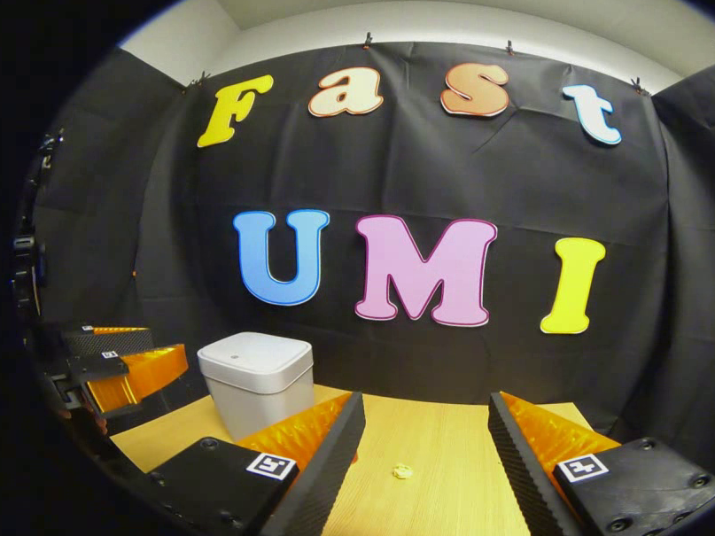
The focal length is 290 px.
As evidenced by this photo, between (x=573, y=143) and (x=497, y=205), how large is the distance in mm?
387

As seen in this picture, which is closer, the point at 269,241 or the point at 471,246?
the point at 471,246

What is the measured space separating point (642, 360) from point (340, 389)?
3.584 ft

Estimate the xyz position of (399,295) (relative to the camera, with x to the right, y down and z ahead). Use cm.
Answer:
(11.2, 8.5, 76.4)

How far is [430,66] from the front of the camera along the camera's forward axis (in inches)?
29.25

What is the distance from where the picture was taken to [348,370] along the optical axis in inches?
33.63

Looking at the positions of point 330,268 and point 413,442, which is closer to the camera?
point 413,442

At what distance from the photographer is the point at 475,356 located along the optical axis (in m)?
0.730

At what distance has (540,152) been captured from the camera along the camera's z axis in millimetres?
662

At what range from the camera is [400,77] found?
0.746m

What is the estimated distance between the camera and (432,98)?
74.1cm

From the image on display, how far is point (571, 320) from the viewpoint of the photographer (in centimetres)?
64.4

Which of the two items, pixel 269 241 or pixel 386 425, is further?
pixel 269 241

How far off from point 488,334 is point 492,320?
0.159 feet

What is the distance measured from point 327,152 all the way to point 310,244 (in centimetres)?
31.6

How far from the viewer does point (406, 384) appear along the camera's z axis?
0.811 metres

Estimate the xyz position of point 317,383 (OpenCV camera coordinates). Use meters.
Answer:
(-0.156, 0.440, 0.901)

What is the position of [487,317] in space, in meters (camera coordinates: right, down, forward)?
(0.353, 0.157, 0.709)

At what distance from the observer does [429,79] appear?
74.4cm

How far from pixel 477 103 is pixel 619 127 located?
0.565 meters

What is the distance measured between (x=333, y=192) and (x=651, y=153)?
1174 mm
